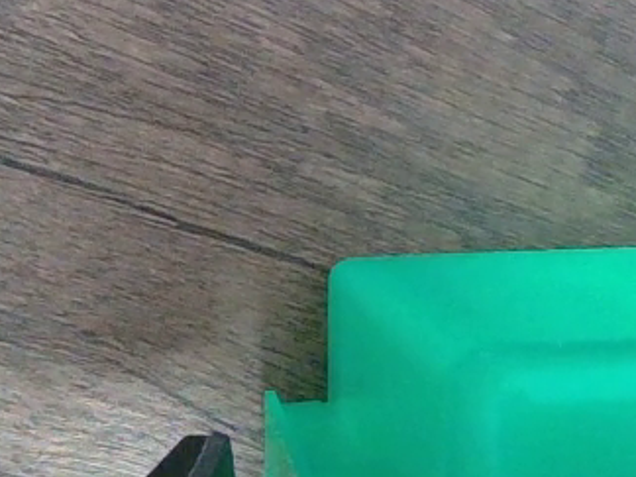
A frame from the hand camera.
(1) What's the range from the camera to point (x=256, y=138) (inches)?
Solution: 4.4 in or so.
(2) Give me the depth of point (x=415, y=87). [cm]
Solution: It's about 11.5 cm away.
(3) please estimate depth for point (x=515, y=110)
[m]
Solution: I'd estimate 0.119 m.
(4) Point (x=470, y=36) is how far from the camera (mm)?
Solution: The camera is 115 mm from point (x=470, y=36).
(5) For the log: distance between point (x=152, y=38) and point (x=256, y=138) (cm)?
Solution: That's roughly 2.0 cm.
